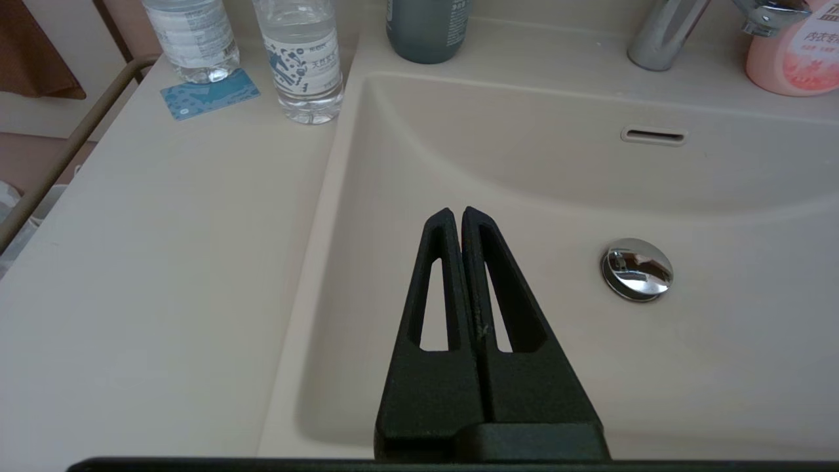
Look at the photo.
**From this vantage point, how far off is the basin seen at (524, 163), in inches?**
17.7in

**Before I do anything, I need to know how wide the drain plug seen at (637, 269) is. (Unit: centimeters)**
6.7cm

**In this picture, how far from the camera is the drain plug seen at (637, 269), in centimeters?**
42.5cm

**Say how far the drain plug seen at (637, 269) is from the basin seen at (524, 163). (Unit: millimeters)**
157mm

